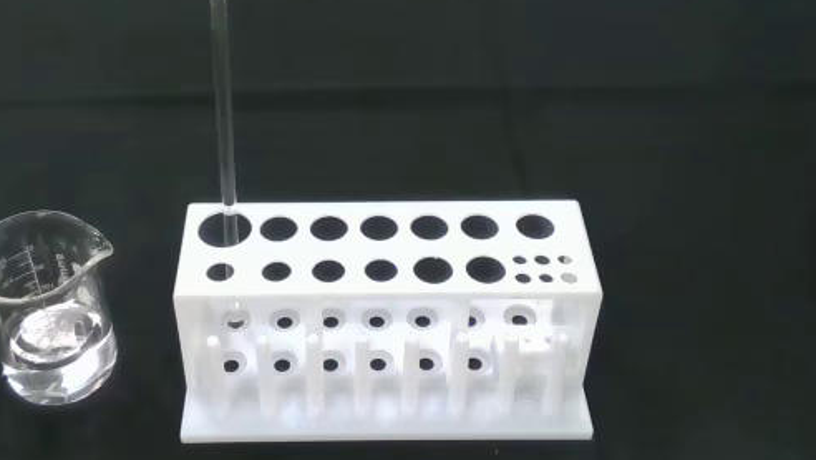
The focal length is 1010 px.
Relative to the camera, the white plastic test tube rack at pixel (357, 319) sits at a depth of 55.1 centimeters.
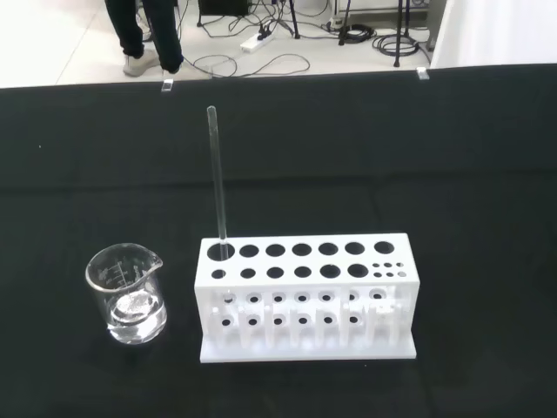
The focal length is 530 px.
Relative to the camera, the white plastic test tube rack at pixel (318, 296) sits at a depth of 54.9 centimeters.
